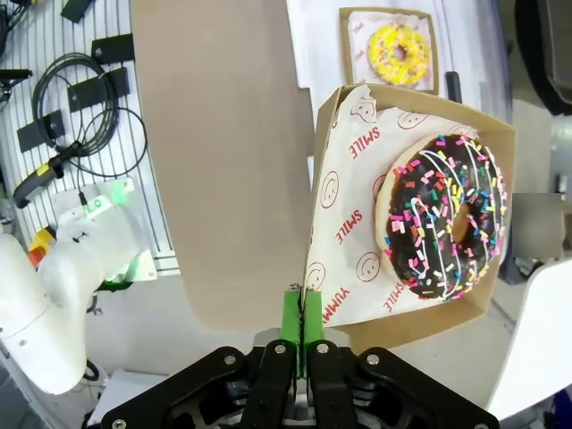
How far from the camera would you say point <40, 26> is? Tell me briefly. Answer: 495 mm.
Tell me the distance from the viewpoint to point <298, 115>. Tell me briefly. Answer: About 459 mm from the camera.
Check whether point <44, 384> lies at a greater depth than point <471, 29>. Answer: Nope
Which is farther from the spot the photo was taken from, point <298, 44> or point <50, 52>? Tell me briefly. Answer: Point <50, 52> is farther.
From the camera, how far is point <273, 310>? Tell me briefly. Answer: Depth: 567 mm.
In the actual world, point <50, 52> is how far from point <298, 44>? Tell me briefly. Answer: Approximately 586 mm.
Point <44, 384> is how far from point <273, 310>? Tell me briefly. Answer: That's roughly 409 mm.
